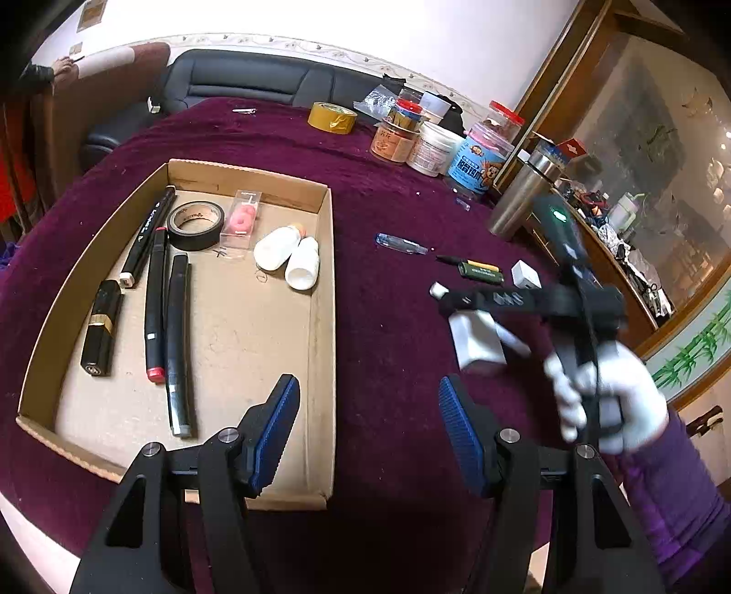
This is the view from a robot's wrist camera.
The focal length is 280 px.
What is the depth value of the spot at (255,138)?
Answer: 39.6 centimetres or so.
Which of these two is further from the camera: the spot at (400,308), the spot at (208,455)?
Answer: The spot at (400,308).
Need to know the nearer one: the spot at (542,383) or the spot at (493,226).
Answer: The spot at (542,383) is in front.
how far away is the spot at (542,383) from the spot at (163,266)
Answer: That's roughly 41.4 centimetres.
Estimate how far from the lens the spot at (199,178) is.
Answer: 25.3 centimetres.
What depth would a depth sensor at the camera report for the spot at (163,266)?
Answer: 18.2 centimetres or so.
